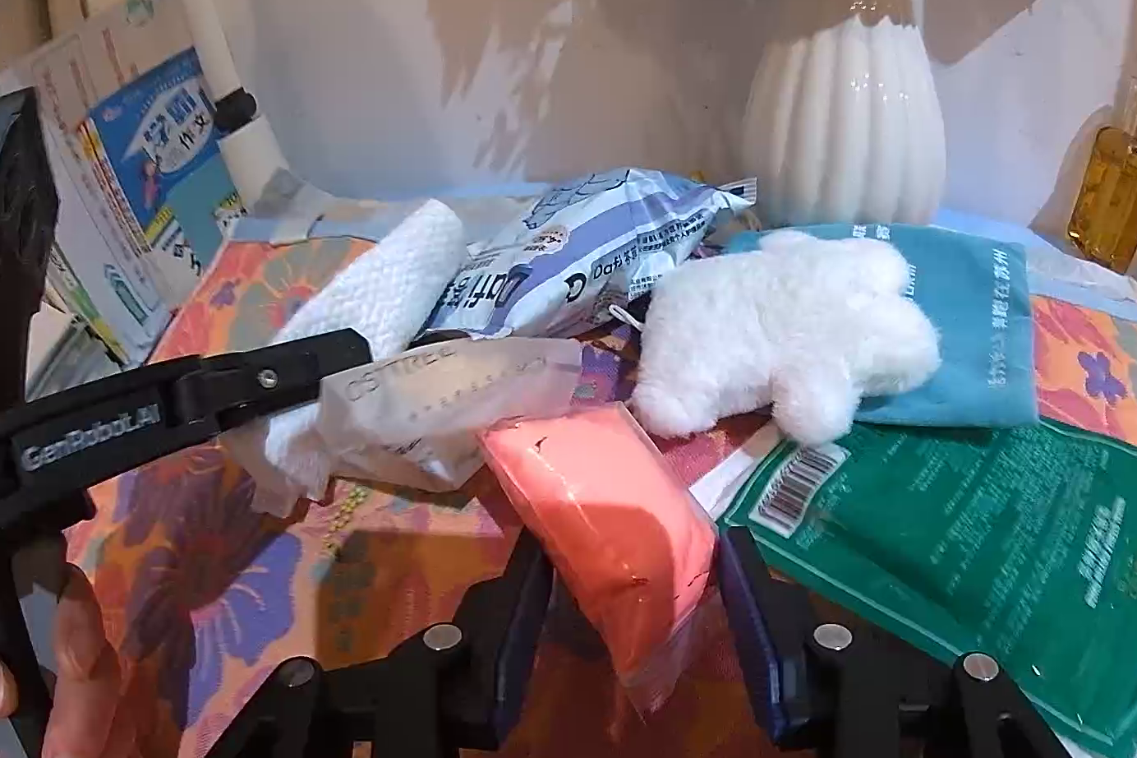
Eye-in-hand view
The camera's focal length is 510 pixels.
I'm wondering how far the white plush toy seen at <777, 334> is from the green sachet seen at <978, 552>. I need it in inches. Return JSON.
Answer:
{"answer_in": 3.1}
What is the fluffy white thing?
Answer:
It is a plush toy animal.
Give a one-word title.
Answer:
Clutter
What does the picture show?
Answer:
A black gripper is at a table with a floral cloth, surrounded by assorted packets, a soft toy and a vase.
